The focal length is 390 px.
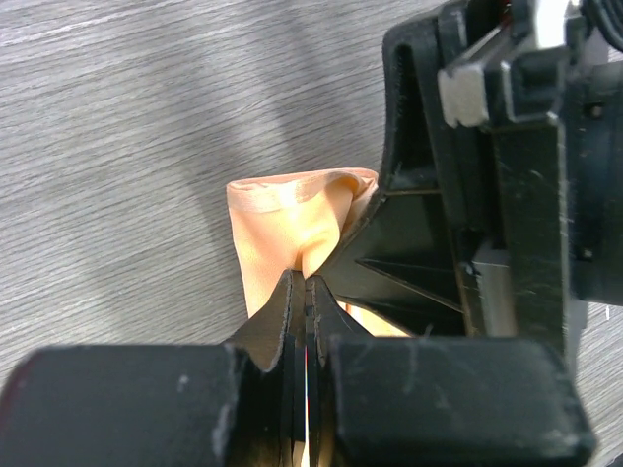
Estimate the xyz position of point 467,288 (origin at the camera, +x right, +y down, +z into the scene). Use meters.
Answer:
(0.038, 0.013, 0.094)

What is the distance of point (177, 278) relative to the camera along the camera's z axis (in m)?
0.172

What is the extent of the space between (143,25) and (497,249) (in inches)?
6.52

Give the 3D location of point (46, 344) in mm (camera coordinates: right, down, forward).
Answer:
(-110, 46, 159)

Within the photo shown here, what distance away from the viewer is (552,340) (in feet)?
0.275

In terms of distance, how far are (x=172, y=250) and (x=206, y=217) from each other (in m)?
0.021

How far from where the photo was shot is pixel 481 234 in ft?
0.298

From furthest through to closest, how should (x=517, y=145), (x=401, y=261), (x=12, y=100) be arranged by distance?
1. (x=12, y=100)
2. (x=401, y=261)
3. (x=517, y=145)

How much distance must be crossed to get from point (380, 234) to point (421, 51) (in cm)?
6.3

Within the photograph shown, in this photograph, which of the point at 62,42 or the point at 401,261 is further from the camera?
the point at 62,42

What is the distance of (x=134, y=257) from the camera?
0.547 ft

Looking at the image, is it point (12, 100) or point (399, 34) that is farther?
point (12, 100)

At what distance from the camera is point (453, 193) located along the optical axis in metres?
0.089

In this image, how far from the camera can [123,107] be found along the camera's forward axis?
16.3cm

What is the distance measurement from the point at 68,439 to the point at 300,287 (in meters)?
0.104

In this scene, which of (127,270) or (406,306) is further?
(127,270)

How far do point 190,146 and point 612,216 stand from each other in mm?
152

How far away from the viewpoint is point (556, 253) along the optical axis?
0.238 feet

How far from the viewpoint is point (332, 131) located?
0.619 feet

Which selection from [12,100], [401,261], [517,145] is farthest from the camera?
[12,100]

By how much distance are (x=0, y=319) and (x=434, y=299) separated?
167 mm

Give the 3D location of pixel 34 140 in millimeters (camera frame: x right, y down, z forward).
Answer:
(-112, -38, 155)

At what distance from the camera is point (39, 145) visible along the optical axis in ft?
0.510
